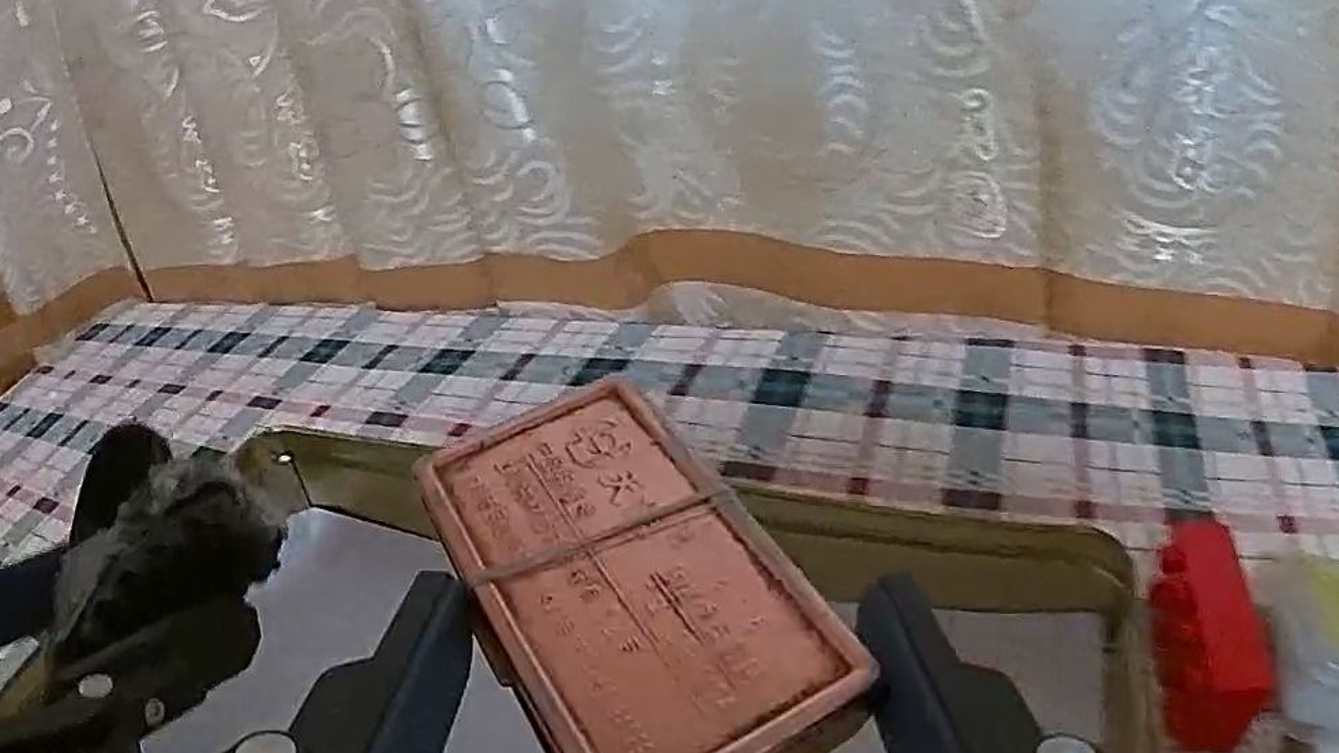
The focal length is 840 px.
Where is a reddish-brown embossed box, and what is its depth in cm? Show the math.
Position in the image: (645, 615)
Opposite edges: (502, 679), (762, 527)
Size in pixels = √((762 - 502)² + (679 - 527)²) = 301 px
Real size ≈ 4.3 cm
Depth = focal length · real size / size in pixels = 840 · 4.3 / 301 = 12.0 cm
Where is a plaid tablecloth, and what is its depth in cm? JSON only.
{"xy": [925, 404], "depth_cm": 33.3}
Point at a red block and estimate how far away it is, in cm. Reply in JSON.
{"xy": [1204, 643], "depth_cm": 17.8}
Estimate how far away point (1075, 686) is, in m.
0.195
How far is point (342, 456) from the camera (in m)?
0.282
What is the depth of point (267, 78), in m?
0.414
